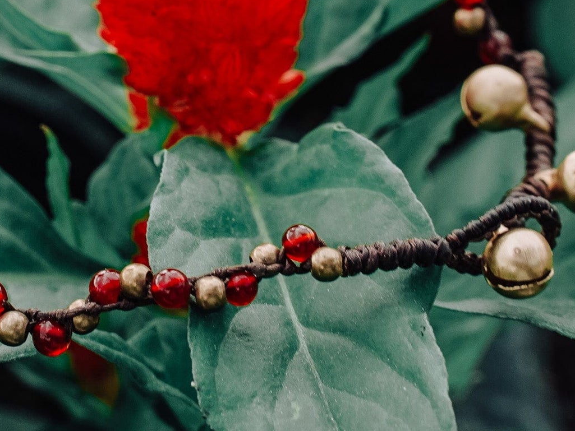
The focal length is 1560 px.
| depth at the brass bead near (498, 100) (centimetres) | 21 |
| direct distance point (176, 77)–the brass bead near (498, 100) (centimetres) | 4 |
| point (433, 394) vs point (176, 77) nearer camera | point (433, 394) |
